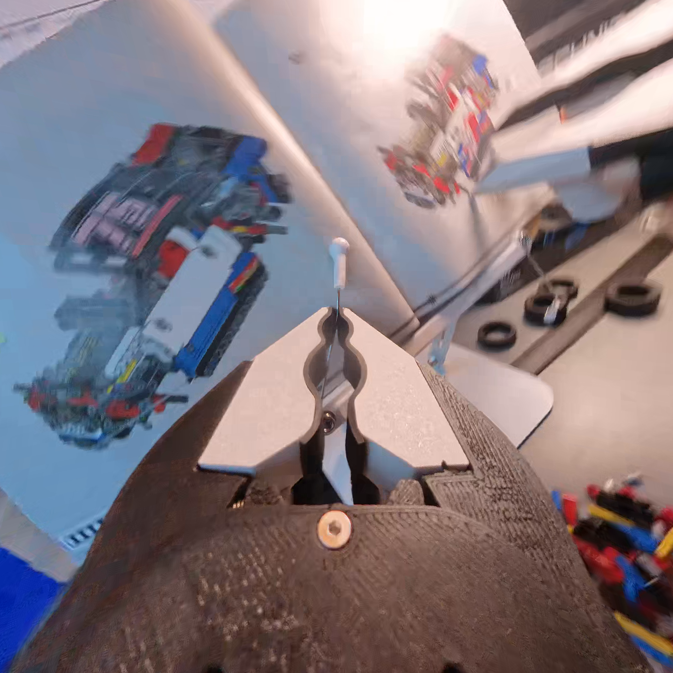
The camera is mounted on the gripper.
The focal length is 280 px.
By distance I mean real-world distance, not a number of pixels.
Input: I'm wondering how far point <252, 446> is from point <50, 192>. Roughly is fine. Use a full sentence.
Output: Taking depth into account, point <50, 192> and point <252, 446> are 5 inches apart.
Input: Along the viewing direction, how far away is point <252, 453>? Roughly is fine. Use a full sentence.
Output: From the lens, point <252, 453> is about 3 inches away.
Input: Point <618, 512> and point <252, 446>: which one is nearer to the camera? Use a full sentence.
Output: Between point <618, 512> and point <252, 446>, the one that comes first in depth is point <252, 446>.
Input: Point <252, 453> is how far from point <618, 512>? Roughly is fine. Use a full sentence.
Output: A straight line from point <618, 512> to point <252, 453> would be 11 inches long.
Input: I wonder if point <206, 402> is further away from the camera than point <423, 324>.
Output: No.
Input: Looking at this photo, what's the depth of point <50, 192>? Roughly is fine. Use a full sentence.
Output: Seen from the camera, point <50, 192> lies at a depth of 4 inches.
